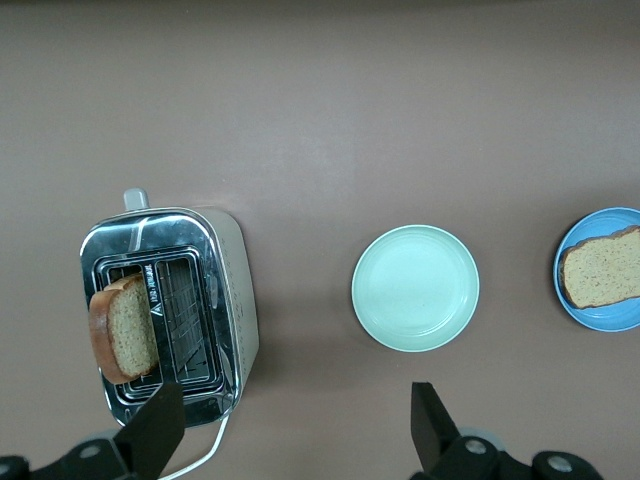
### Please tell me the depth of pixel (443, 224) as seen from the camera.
61.0 centimeters

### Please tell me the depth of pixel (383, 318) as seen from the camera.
61.1 centimeters

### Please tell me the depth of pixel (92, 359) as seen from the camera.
60.3 centimeters

